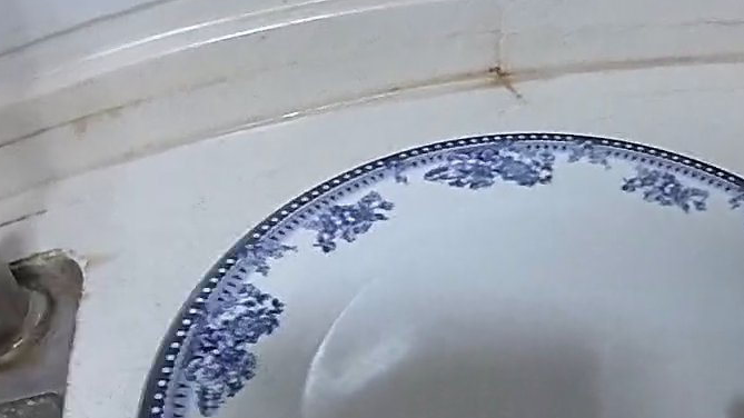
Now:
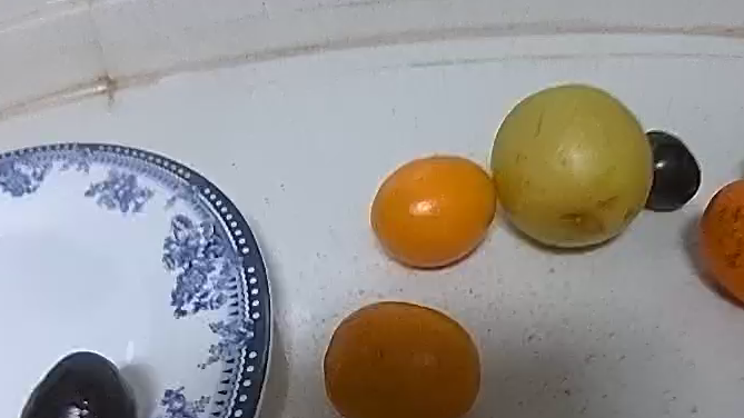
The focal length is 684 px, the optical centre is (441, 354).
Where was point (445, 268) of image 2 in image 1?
out of view
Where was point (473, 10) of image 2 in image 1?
out of view
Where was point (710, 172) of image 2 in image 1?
out of view
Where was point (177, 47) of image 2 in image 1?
[571, 45]
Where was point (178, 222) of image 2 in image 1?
out of view
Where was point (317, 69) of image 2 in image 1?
[704, 81]
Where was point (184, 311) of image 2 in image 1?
out of view
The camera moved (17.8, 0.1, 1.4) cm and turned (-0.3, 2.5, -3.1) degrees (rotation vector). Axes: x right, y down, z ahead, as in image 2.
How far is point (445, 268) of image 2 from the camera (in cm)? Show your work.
Same point in image 1: out of view, so can't triangulate
Estimated depth ≈ 20.2 cm
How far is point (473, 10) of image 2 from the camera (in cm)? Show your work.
Same point in image 1: out of view, so can't triangulate
Estimated depth ≈ 30.2 cm
